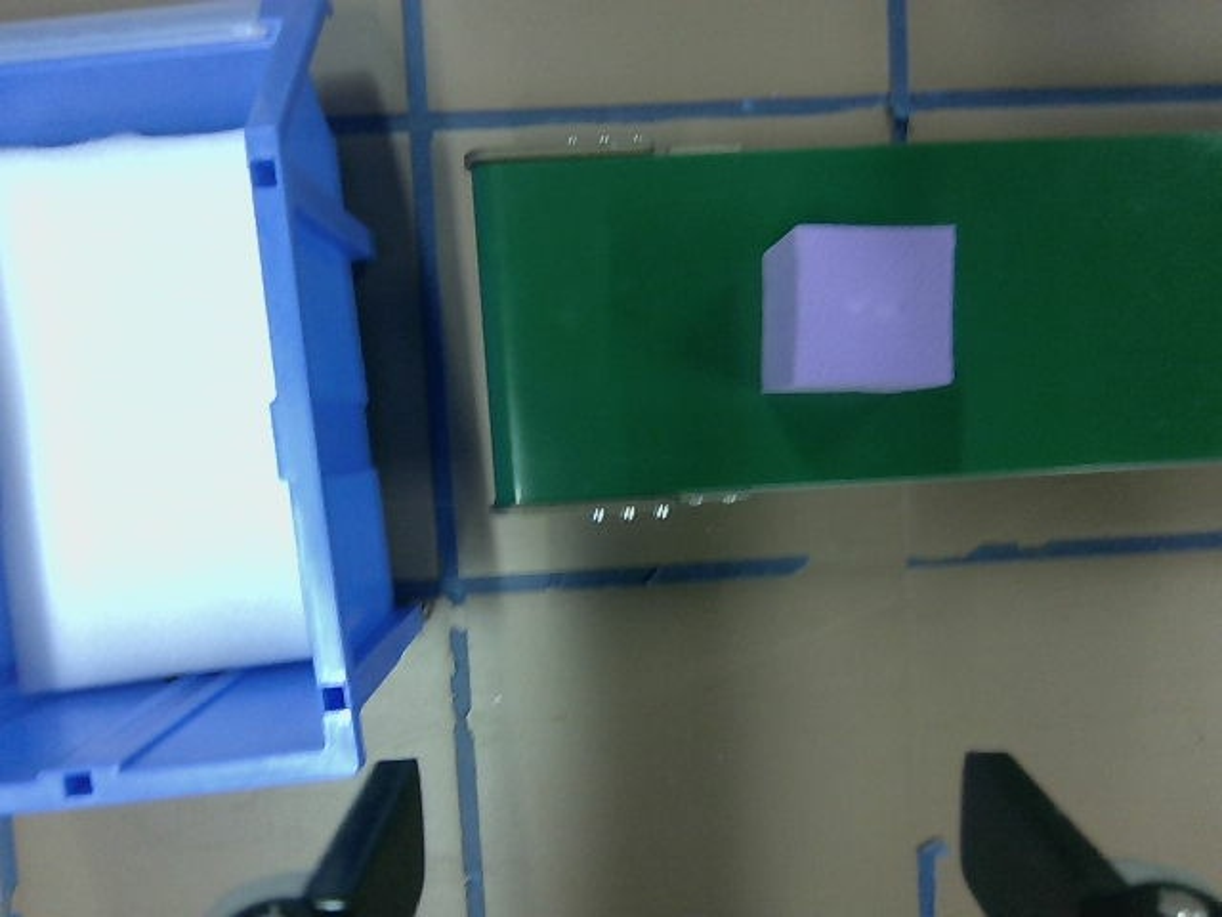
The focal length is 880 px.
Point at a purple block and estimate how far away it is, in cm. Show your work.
Position in the image: (860, 297)
Edge pixels: (764, 309), (951, 309)
Size in pixels = 951 − 764 = 187 px
Physical size ≈ 7.4 cm
Depth = focal length × physical size / size in pixels = 880 × 7.4 / 187 = 34.8 cm
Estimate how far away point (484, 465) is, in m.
0.452
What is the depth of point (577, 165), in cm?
37.7
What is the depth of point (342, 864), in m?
0.112
